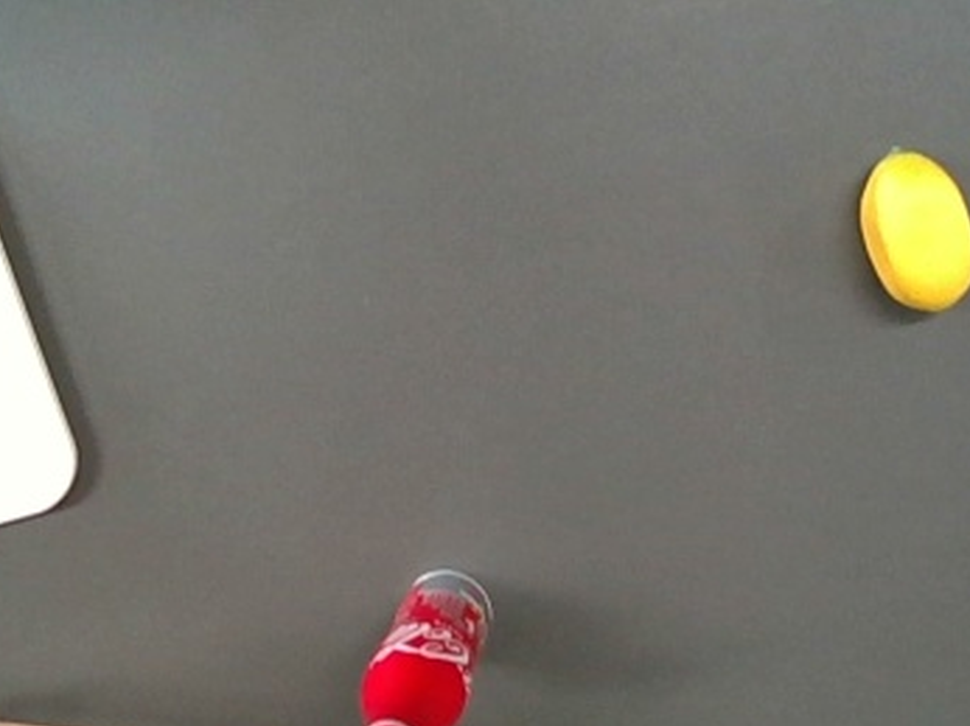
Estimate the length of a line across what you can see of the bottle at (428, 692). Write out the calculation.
Physical size ~ 5.1 cm
Endpoints: (372, 664), (465, 711)
Size in pixels = sqrt((465 - 372)**2 + (711 - 664)**2) = 104 px
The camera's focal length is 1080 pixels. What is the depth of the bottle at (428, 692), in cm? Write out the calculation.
Depth = focal length * physical size / size in pixels = 1080 * 5.1 / 104 = 53.0 cm
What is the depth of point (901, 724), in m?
0.64
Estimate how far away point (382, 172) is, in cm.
59.2
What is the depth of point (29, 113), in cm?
59.0
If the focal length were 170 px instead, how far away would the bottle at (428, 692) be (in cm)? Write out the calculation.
Depth = focal length * physical size / size in pixels = 170 * 5.1 / 104 = 8.3 cm
